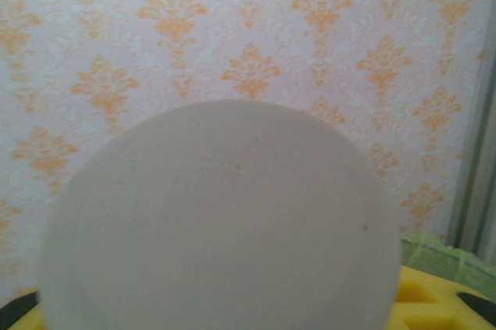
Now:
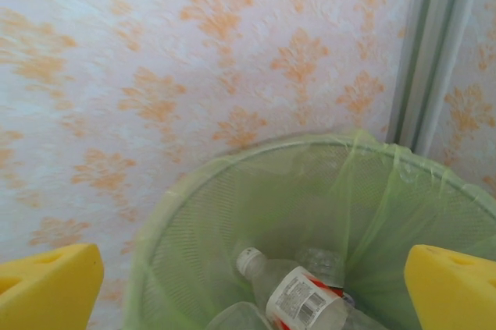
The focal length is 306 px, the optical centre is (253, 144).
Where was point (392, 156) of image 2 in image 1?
[457, 258]
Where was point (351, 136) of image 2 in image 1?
[416, 235]
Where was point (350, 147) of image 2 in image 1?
[416, 244]
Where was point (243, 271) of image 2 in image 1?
out of view
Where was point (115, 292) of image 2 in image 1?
out of view
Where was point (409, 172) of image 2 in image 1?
[475, 275]
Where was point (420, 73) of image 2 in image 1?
[478, 190]
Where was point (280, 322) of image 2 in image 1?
out of view
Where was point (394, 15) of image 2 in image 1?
[453, 141]
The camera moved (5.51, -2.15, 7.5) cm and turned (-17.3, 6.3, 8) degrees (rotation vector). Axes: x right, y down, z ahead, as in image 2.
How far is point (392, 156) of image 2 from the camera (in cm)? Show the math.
In image 1: (457, 258)
Lens distortion: small
Corrected for the turn = (457, 258) rotated by (17.3, -6.3, -8) degrees = (409, 134)
Parallax in y = 134 - 156 = -22 px
Pixels from centre = 134 - 144 = -10 px
Depth = (focal length * move down - pixels from centre * move ahead) / parallax = (306 * (-2.15) - (-10) * 7.5) / (-22) = (-657.9 - (-75)) / (-22) = -582.9 / (-22) = 26.5 cm
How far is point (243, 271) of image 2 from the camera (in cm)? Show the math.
In image 1: out of view, so can't triangulate
Estimated depth: about 33.1 cm
